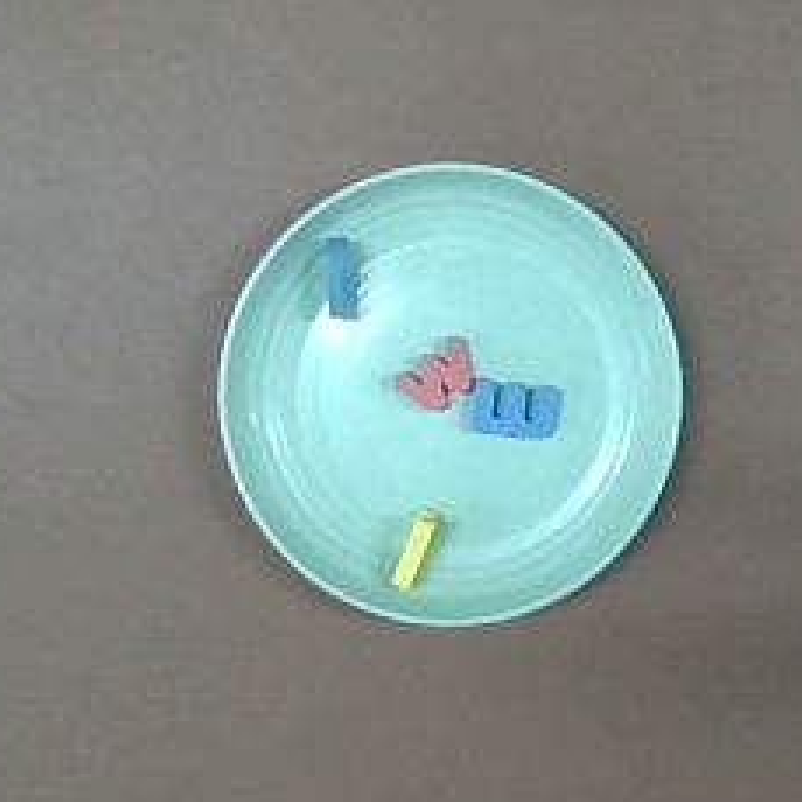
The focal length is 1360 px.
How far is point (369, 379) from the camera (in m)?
0.603
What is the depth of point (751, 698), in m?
0.617
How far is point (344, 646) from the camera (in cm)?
61.5
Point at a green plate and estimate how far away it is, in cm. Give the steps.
Position in the image: (474, 253)
Opposite edges: (218, 395), (681, 395)
Apparent span = 681 - 218 = 463 px
Real span ~ 20.0 cm
Depth = focal length * real span / apparent span = 1360 * 20.0 / 463 = 58.7 cm
